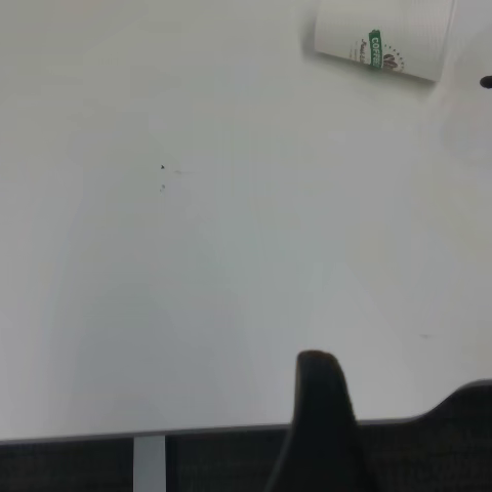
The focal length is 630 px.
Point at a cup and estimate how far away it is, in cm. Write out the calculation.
Location: (385, 41)
Opposite edges: (316, 23), (444, 41)
Span in the image = sqrt((444 - 316)^2 + (41 - 23)^2) = 129 px
Real span: about 11.8 cm
Distance = focal length * real span / span in the image = 630 * 11.8 / 129 = 57.6 cm
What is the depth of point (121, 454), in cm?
130.5
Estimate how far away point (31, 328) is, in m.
0.510
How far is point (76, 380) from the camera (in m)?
0.490
